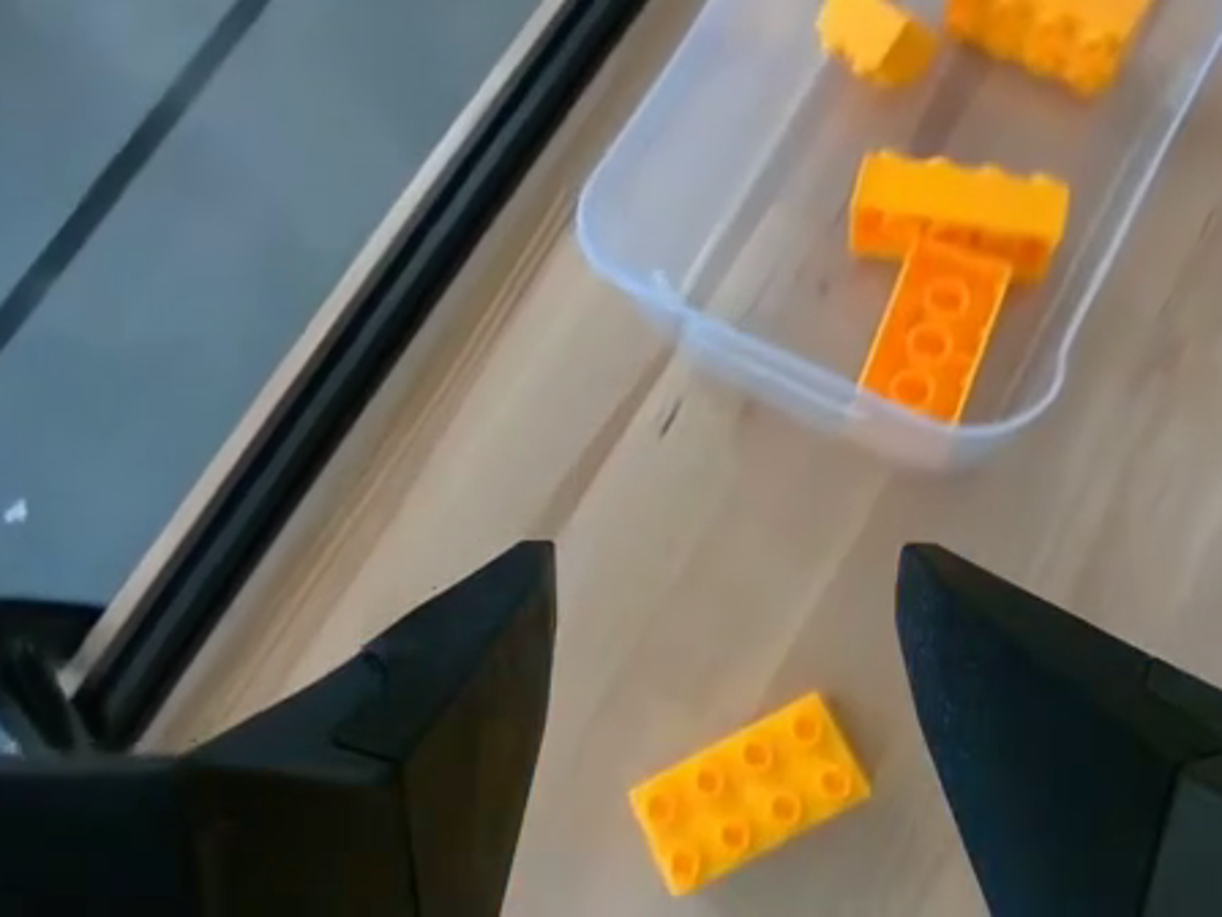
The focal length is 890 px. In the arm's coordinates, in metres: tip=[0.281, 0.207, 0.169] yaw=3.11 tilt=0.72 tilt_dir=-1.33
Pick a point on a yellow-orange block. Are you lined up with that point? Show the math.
Yellow-orange block: pixel (748, 787)
Where the gripper would land if it went straight down: (830, 686)
Offset right in the picture ≈ -0.024 m
Offset up in the picture ≈ -0.029 m
Picture right, in the arm's axes = (cos(yaw), sin(yaw)) = (cos(3.11), sin(3.11)) = (-1.000, 0.032)
Picture up, in the arm's axes = (-sin(yaw), cos(yaw)) = (-0.032, -1.000)
Move = offset right * picture right + offset up * picture up = -0.024 * (-1.000, 0.032) + (-0.029) * (-0.032, -1.000) = (0.025, 0.028) m
Goal = tip + move = (0.281, 0.207) + (0.025, 0.028) = (0.306, 0.235) m
Length of the move = sqrt(0.025^2 + 0.028^2) = 0.038 m
Lined up (within 0.02 m)? 0.038 >= 0.02, so no
